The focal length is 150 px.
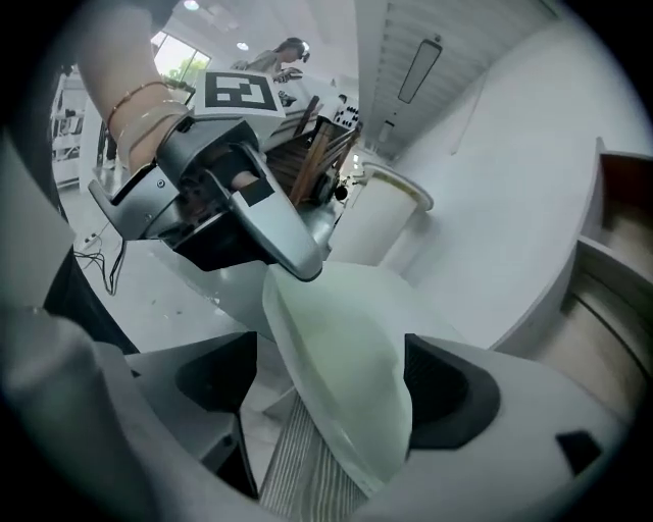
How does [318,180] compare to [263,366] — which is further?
[318,180]

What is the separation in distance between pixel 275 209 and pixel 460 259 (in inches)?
28.48

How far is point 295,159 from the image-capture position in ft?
10.032

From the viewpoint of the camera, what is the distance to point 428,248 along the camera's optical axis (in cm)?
78.7

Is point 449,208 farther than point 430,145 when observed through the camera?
No

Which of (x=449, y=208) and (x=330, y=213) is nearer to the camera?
(x=449, y=208)

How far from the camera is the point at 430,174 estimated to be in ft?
3.800

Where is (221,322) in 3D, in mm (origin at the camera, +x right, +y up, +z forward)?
(-408, -238, 514)

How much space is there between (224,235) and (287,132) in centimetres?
429.5

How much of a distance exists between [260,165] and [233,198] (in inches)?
1.08

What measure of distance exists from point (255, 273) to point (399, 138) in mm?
4397

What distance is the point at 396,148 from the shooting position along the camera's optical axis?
3.514 meters

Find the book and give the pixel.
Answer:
(342, 367)

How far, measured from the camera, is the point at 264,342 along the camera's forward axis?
1.778ft

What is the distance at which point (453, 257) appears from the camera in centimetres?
56.3

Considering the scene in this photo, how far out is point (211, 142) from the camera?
61 millimetres

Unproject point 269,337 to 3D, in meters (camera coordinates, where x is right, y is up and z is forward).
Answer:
(-0.220, -0.297, 0.546)

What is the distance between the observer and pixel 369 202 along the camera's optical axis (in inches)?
28.48
